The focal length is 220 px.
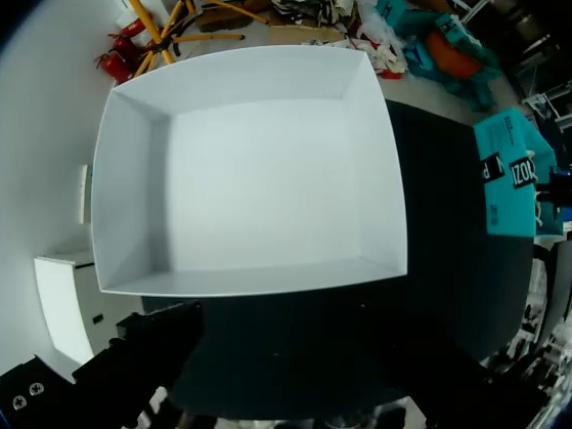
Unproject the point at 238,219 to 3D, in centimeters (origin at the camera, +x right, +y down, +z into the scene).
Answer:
(-7.4, 0.8, 33.8)

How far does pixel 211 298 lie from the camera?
33.0 centimetres

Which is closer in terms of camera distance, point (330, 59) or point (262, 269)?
point (330, 59)

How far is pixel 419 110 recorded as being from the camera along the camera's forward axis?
1.215 ft

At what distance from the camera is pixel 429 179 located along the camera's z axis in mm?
360

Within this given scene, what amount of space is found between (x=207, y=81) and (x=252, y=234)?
255mm

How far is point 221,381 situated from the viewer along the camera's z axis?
320mm

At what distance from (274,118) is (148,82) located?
22.0 cm

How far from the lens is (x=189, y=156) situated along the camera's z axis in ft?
1.118

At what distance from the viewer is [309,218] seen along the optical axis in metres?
0.342

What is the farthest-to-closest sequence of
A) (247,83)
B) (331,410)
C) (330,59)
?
(331,410) → (247,83) → (330,59)

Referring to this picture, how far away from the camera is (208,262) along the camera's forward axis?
332 millimetres

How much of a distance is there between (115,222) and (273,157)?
10.50 inches

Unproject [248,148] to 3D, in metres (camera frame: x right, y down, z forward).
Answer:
(-0.062, -0.109, 0.345)

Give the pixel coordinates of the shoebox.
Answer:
(507,184)

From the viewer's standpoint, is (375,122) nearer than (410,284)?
Yes

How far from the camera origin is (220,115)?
34.6 centimetres

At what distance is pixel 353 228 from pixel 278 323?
0.201m
